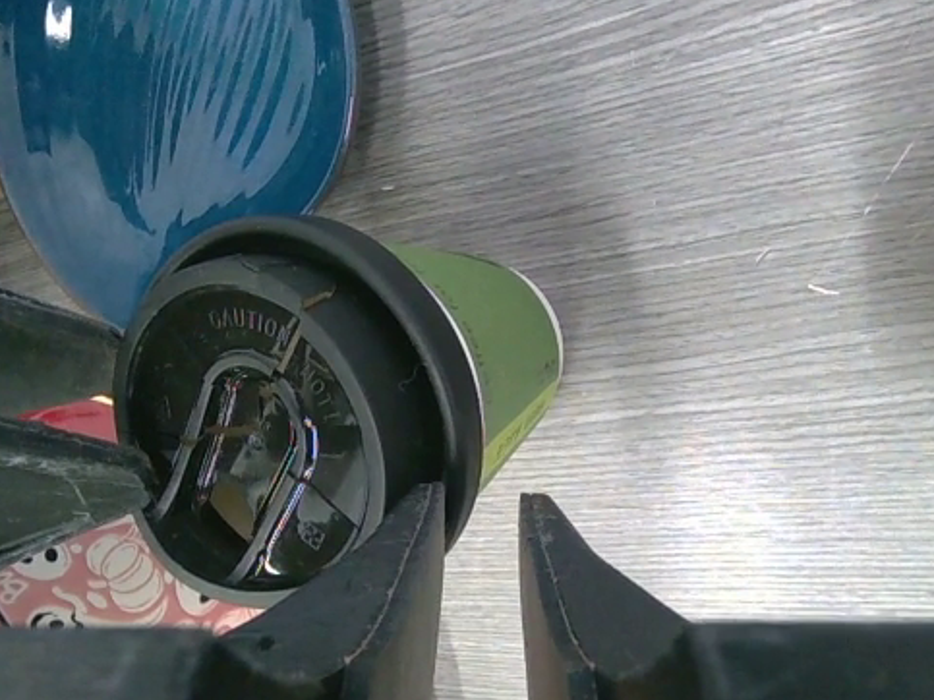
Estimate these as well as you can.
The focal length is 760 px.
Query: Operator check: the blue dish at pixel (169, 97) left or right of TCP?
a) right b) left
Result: b)
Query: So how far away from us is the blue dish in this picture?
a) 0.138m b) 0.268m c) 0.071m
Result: b)
